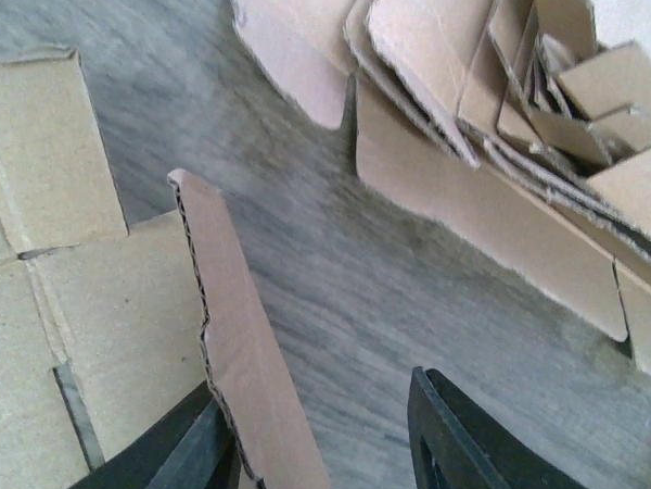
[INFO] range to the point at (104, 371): 10.4 centimetres
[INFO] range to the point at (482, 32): 21.1 centimetres
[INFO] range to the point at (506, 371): 18.7 centimetres
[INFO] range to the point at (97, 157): 10.6 centimetres
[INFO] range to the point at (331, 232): 16.0 centimetres
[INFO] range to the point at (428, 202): 16.1 centimetres
